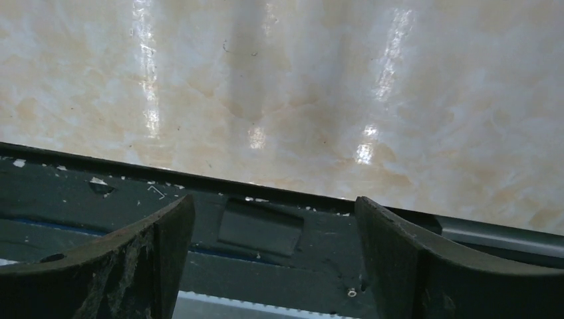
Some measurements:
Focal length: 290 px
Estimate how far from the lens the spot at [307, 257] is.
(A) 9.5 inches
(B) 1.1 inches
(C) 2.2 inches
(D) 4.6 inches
A
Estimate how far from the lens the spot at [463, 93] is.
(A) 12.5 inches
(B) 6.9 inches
B
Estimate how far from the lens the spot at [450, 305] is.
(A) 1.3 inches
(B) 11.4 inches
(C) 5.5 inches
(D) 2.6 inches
D
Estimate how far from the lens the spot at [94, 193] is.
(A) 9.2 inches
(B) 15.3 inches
A
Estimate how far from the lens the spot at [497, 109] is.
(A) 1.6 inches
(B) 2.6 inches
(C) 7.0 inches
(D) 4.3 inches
C
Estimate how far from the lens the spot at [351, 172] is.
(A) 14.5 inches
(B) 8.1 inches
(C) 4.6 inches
B
